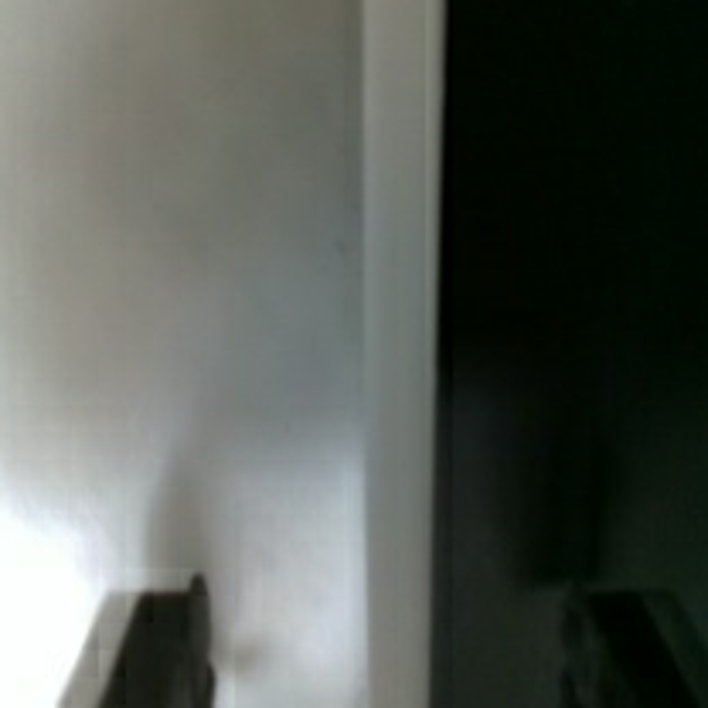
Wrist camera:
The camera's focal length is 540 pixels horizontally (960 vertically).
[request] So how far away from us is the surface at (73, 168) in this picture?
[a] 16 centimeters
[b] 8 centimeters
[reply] [b] 8 centimeters
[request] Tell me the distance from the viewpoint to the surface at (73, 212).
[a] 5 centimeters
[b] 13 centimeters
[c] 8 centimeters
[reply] [c] 8 centimeters
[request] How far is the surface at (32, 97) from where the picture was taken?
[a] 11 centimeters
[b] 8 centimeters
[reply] [b] 8 centimeters
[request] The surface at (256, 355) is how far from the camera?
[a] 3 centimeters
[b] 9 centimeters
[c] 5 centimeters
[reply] [b] 9 centimeters
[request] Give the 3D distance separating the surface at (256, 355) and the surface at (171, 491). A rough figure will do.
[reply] 2 centimeters
